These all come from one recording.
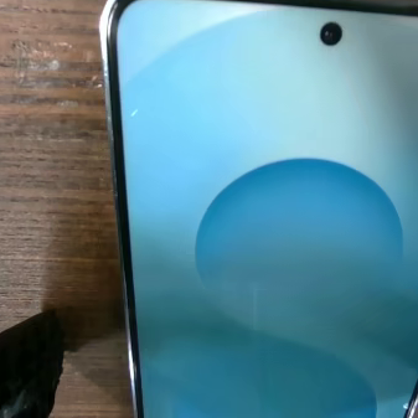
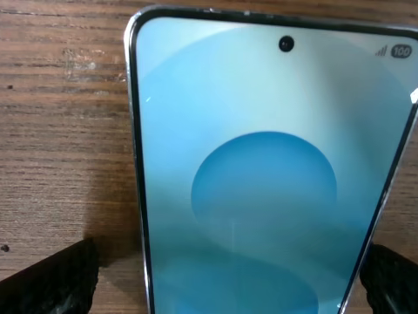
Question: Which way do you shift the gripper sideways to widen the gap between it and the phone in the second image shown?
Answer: left

